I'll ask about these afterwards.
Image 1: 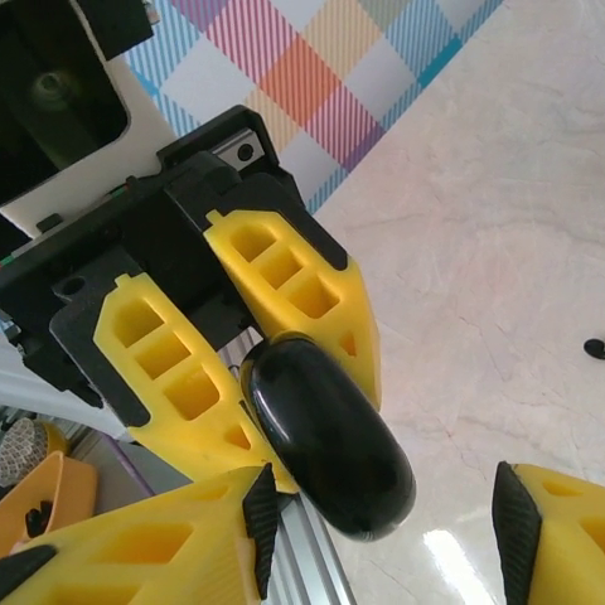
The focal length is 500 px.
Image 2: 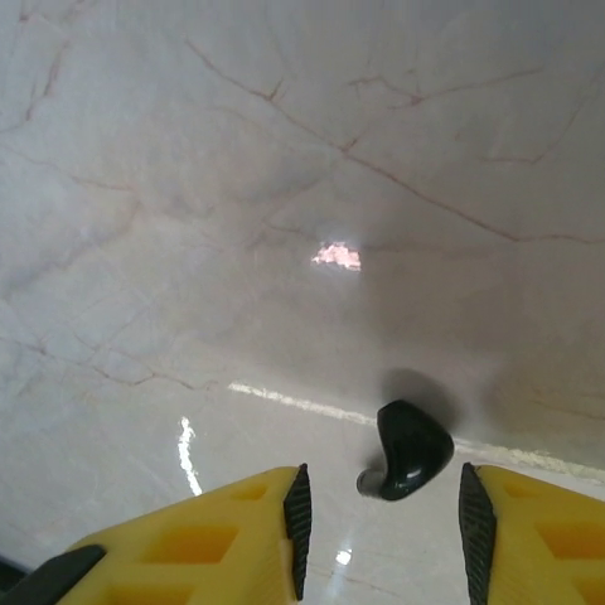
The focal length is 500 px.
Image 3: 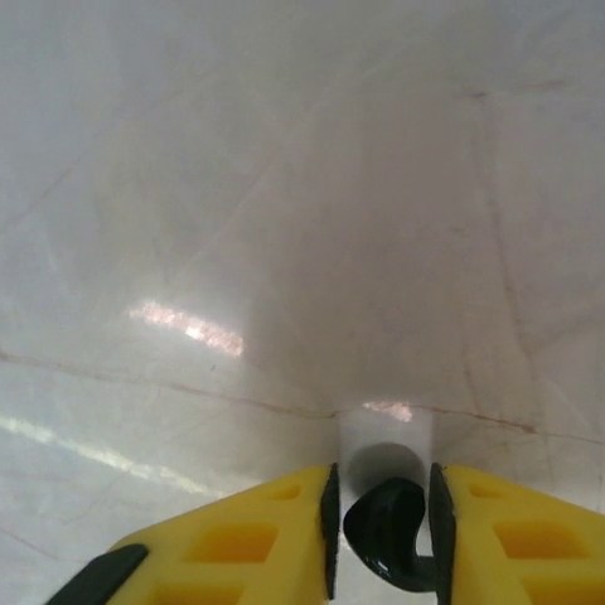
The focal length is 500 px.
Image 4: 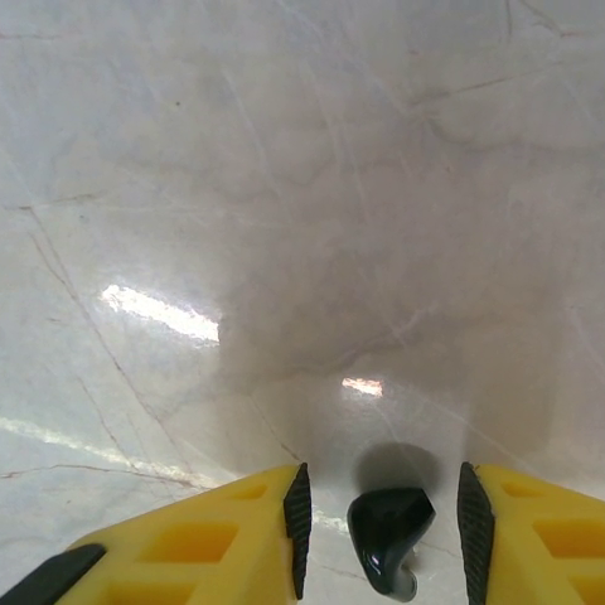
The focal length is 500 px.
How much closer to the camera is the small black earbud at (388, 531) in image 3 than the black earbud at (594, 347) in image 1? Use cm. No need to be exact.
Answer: 28
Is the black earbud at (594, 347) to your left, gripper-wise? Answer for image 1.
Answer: No.
